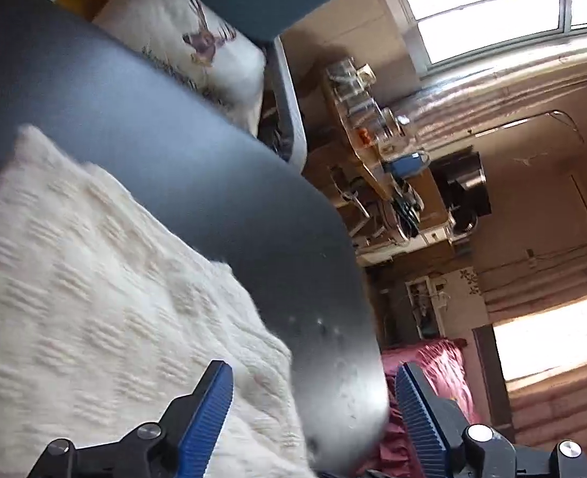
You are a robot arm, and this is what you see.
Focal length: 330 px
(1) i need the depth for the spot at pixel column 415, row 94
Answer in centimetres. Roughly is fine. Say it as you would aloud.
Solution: One hundred fifty-four centimetres
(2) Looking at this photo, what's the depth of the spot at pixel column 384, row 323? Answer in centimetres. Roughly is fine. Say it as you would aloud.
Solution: Two hundred fifty-six centimetres
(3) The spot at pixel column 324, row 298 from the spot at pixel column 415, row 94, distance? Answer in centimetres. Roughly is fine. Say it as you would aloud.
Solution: One hundred forty-three centimetres
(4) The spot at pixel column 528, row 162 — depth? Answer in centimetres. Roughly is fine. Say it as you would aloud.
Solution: Two hundred nineteen centimetres
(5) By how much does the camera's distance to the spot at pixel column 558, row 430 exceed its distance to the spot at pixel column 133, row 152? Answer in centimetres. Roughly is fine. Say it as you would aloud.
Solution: One hundred forty-nine centimetres
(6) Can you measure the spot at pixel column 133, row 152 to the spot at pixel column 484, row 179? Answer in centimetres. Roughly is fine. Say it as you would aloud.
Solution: Two hundred fifty-two centimetres
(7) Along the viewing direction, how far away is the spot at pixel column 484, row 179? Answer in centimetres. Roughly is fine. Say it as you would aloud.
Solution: Two hundred twenty centimetres
